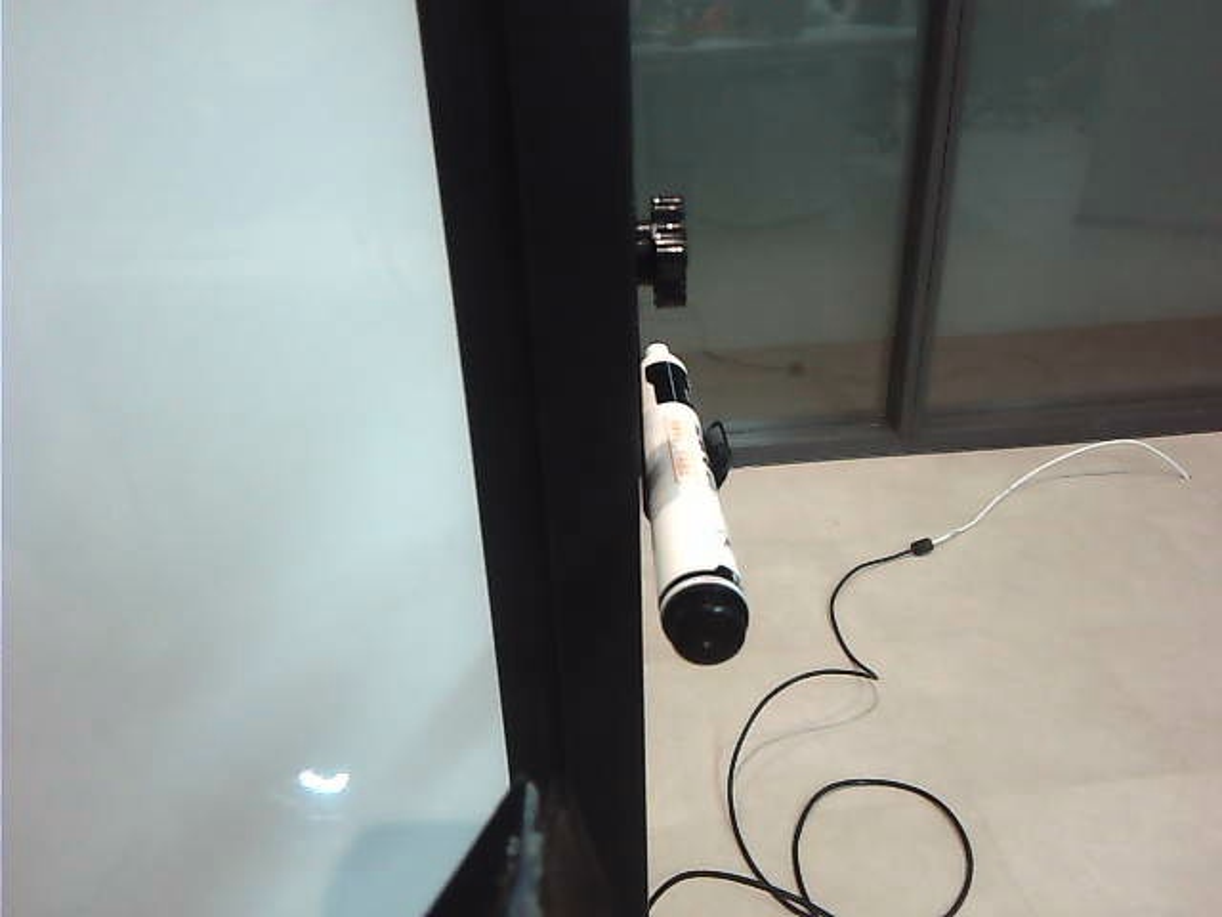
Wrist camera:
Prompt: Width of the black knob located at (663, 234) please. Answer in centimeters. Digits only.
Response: 1.0

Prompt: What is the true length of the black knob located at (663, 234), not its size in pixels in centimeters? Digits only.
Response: 2.1

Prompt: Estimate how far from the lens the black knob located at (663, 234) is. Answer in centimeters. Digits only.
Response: 16.8

